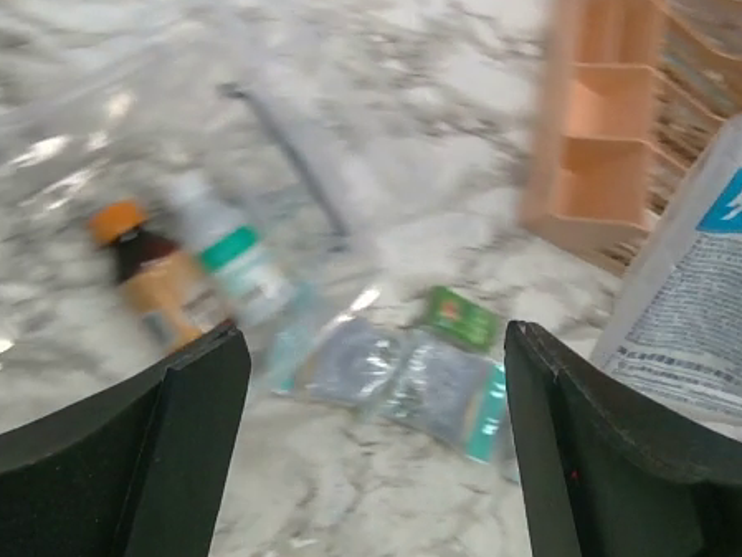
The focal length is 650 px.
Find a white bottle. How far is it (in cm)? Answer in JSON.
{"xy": [218, 233], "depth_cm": 38.6}
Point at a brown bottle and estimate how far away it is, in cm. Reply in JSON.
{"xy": [162, 283], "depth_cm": 36.1}
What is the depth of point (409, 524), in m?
0.468
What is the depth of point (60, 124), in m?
0.390
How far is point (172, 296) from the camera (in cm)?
36.3
